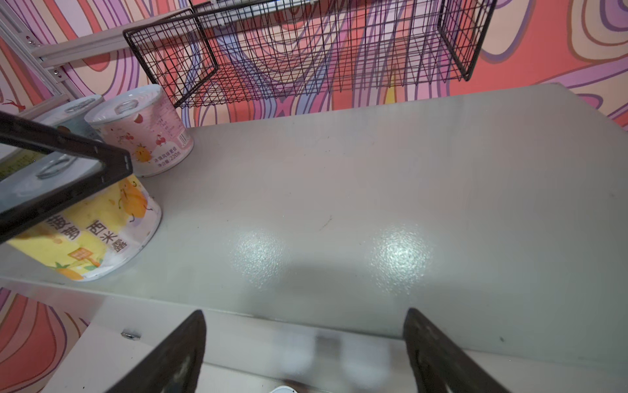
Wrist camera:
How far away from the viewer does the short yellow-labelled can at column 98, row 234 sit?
14.4 cm
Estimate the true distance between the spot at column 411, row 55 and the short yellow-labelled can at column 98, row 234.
45.9 cm
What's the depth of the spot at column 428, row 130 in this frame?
19.0 cm
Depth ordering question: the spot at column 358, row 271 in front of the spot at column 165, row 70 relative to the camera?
yes
